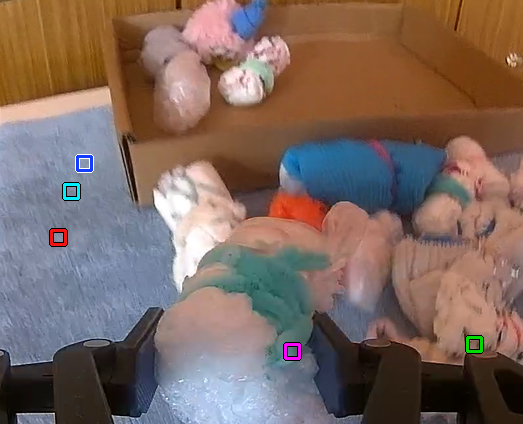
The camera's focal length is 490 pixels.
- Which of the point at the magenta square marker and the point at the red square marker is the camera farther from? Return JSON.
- {"value": "point at the red square marker"}
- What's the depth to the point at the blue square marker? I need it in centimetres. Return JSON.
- {"value_cm": 30.6}
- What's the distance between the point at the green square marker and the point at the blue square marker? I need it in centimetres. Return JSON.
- {"value_cm": 25.1}
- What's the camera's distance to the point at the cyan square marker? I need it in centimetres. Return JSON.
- {"value_cm": 28.6}
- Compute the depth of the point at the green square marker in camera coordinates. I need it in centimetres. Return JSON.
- {"value_cm": 17.8}
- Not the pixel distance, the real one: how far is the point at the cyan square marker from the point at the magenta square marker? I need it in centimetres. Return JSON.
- {"value_cm": 21.3}
